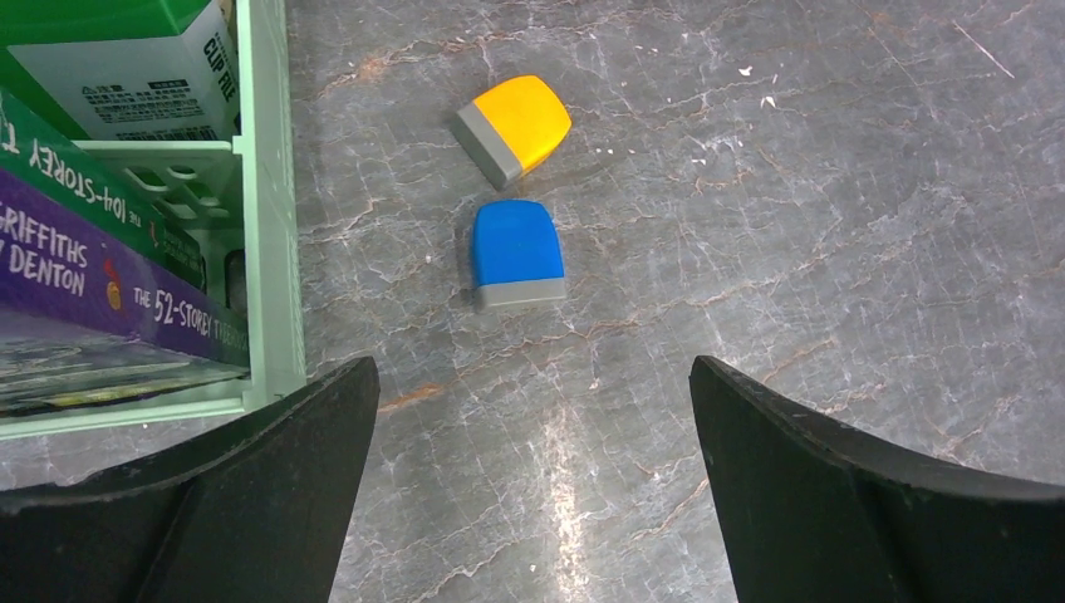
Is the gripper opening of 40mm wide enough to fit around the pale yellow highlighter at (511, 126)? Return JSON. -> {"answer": false}
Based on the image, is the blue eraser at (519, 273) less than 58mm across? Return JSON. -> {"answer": true}
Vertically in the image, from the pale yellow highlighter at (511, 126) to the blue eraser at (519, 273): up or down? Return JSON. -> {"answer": "down"}
